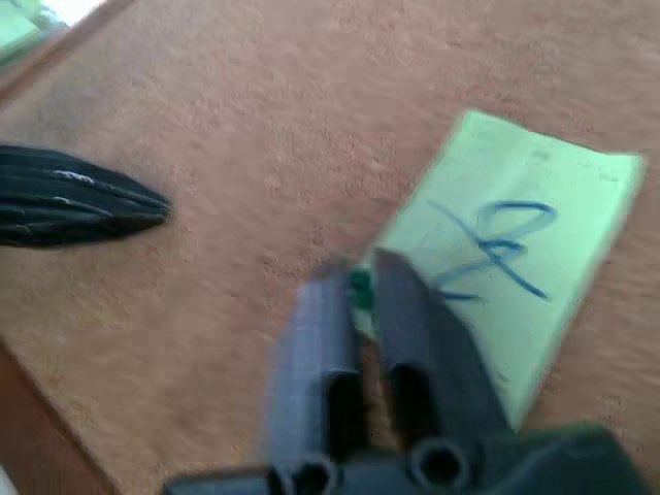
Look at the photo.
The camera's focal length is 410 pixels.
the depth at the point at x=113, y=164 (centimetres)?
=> approx. 16.5 centimetres
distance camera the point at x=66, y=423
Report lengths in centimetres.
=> approx. 11.7 centimetres
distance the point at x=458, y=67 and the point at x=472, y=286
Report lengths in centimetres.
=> approx. 9.7 centimetres
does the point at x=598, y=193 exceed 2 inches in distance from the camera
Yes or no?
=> yes
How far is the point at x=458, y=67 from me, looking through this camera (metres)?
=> approx. 0.164 metres
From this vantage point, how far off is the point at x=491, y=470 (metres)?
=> approx. 0.046 metres
